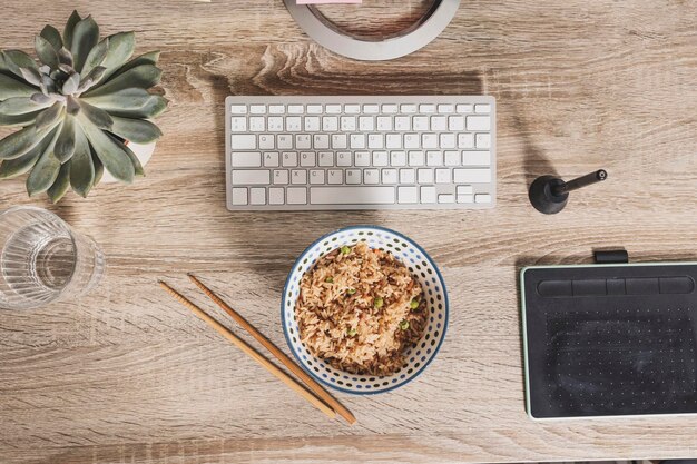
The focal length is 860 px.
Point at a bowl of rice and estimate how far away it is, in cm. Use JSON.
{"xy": [365, 311], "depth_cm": 86.0}
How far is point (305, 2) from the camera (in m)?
0.91
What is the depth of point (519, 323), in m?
0.90
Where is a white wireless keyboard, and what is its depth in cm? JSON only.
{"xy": [361, 151], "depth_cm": 90.1}
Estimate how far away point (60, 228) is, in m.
0.89
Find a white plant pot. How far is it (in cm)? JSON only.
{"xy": [139, 155], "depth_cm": 87.0}
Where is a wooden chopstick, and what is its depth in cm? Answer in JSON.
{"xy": [252, 352], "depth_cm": 88.7}
